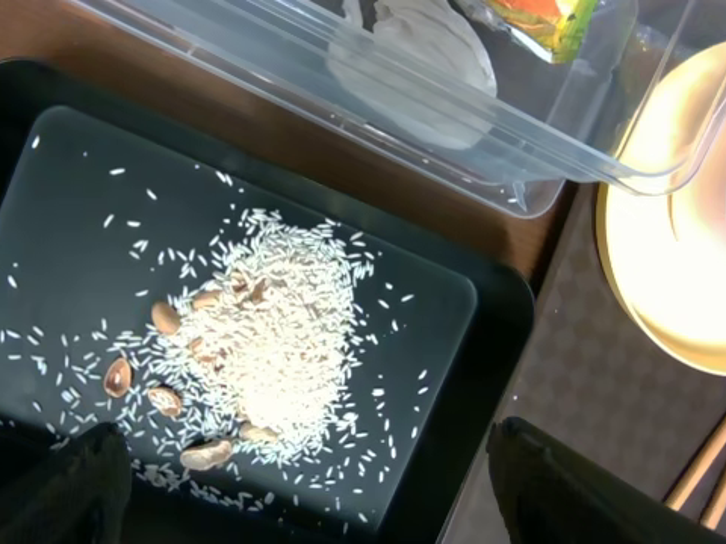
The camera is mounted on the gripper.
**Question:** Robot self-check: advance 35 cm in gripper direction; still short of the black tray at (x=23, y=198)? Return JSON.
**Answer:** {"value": false}

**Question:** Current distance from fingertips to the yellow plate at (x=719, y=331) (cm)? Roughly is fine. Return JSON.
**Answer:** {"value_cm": 32}

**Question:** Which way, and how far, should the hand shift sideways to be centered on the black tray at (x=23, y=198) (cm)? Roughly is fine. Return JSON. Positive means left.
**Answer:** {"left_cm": 14}

